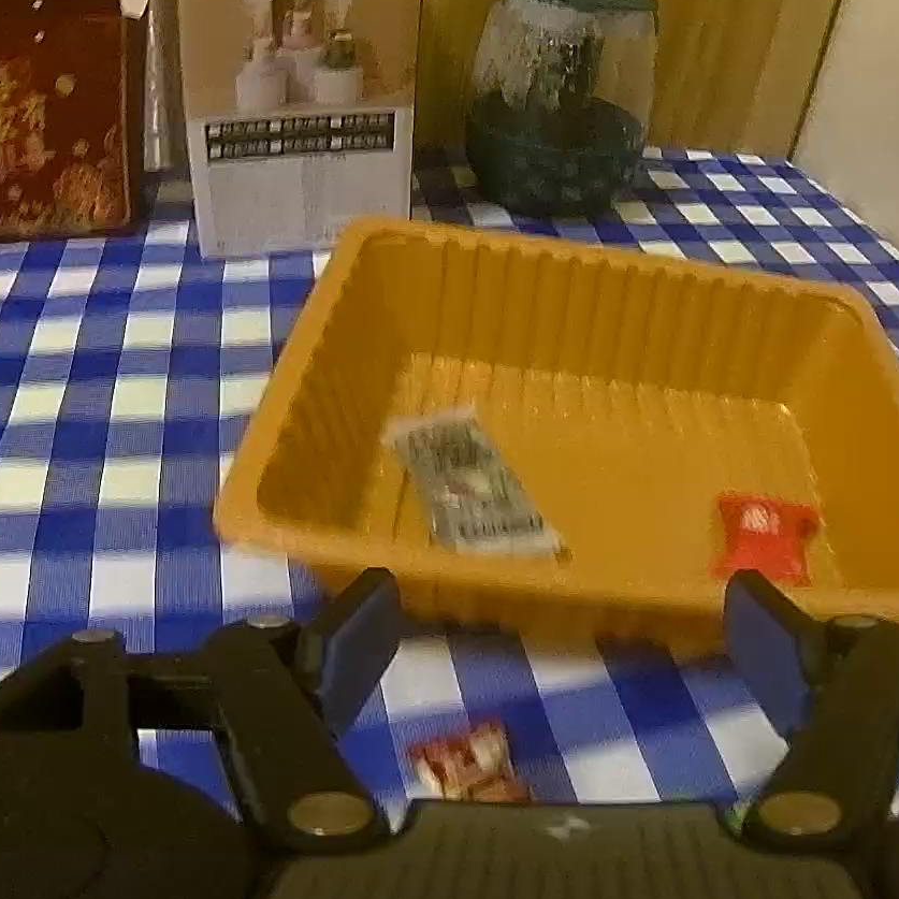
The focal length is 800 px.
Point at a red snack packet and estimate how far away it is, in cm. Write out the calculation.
Pixel: (762, 533)
Endpoints: (721, 532), (809, 547)
Size in pixels = √((809 - 721)² + (547 - 532)²) = 89 px
Real size ≈ 3.9 cm
Depth = focal length · real size / size in pixels = 800 · 3.9 / 89 = 35.1 cm
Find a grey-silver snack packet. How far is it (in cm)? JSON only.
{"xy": [477, 490], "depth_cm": 31.8}
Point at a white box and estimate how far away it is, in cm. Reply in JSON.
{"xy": [303, 92], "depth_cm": 41.0}
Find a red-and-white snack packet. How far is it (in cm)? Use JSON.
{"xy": [469, 769], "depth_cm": 23.7}
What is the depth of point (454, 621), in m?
0.292
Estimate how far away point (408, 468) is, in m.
0.326
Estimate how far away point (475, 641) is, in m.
0.288
